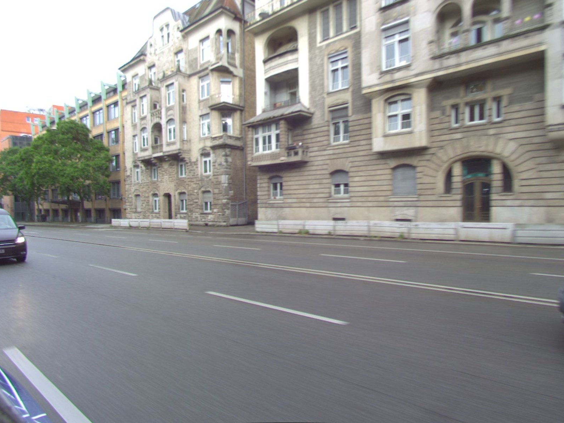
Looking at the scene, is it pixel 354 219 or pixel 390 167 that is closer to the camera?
pixel 390 167

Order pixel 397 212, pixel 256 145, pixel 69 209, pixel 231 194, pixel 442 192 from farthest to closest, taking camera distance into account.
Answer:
pixel 69 209
pixel 231 194
pixel 256 145
pixel 397 212
pixel 442 192

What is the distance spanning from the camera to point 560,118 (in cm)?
1387

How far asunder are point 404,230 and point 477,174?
15.6 ft

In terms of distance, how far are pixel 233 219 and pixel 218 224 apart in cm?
139

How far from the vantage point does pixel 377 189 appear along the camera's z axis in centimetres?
2039

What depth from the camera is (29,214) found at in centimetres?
7224

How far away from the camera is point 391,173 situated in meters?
20.0

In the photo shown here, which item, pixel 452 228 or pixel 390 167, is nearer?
pixel 452 228

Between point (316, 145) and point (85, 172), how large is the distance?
122 feet

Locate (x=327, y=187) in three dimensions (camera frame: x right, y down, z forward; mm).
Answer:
(2949, -1551, 22814)

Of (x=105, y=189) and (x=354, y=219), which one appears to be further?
(x=105, y=189)

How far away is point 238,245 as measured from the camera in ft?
52.4

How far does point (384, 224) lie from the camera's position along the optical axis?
56.9 feet

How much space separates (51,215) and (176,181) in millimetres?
58410

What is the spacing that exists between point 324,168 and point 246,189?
10694 millimetres

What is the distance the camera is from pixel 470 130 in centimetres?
1693

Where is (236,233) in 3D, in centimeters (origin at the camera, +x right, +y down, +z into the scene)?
(-317, 148, 2459)

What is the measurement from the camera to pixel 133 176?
4130 cm

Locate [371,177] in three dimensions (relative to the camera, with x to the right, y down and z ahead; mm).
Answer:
(5258, -1976, 20636)

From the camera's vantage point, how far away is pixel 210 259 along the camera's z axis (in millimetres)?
11069

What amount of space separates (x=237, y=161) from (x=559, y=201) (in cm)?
2287

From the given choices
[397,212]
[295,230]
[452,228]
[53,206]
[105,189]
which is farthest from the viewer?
[53,206]
